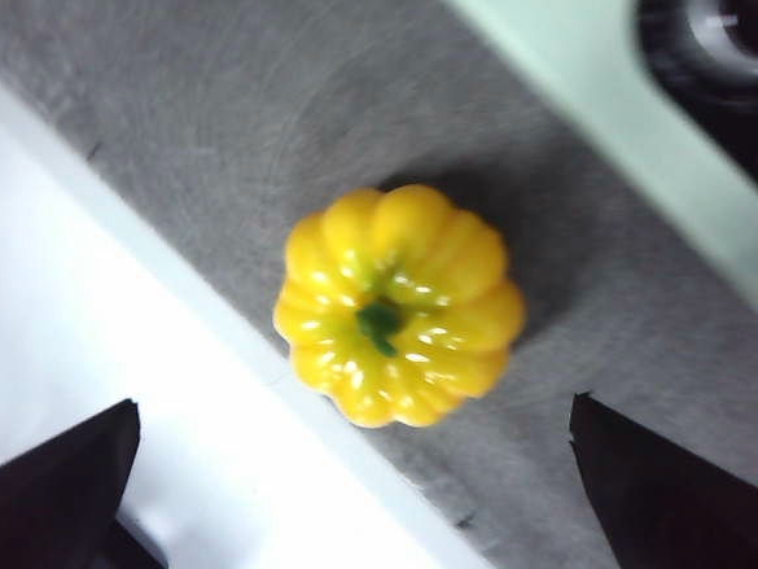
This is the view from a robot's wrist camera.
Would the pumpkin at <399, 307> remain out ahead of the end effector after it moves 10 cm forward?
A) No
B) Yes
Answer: A
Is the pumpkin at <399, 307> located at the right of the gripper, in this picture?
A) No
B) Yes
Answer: B
